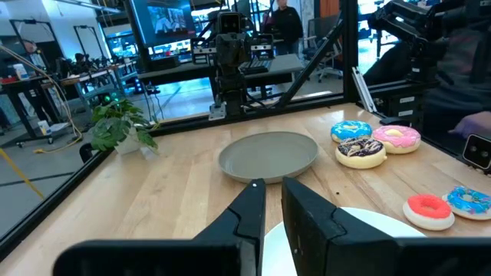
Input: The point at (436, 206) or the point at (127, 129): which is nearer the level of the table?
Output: point at (436, 206)
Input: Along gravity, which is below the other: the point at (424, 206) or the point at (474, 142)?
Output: point at (424, 206)
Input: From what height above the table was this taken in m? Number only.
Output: 0.247
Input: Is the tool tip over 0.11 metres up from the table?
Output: yes
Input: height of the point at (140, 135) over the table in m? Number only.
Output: 0.056
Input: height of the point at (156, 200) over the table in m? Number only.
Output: 0.000
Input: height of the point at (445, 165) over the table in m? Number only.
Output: 0.000
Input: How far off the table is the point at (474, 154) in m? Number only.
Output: 0.023
